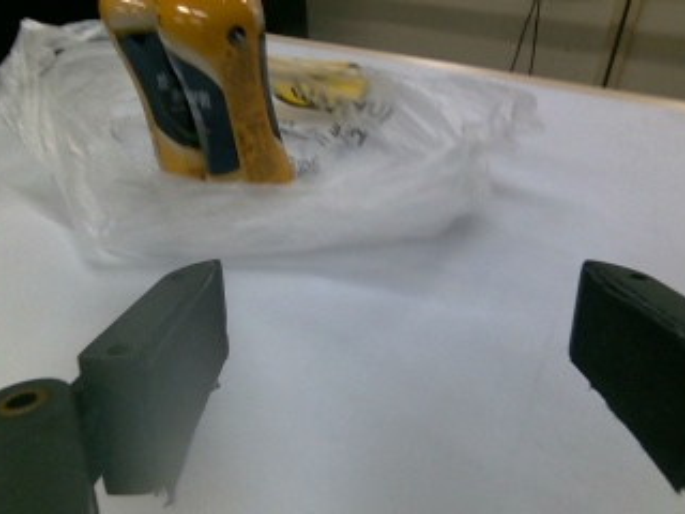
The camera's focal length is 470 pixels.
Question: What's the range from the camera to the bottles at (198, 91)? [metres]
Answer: 0.265 m.

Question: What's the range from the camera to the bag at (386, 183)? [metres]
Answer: 0.332 m.

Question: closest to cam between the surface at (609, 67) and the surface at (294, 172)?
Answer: The surface at (294, 172).

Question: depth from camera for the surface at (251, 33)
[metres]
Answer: 0.250 m.

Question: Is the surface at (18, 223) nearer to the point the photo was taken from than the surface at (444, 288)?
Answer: No.

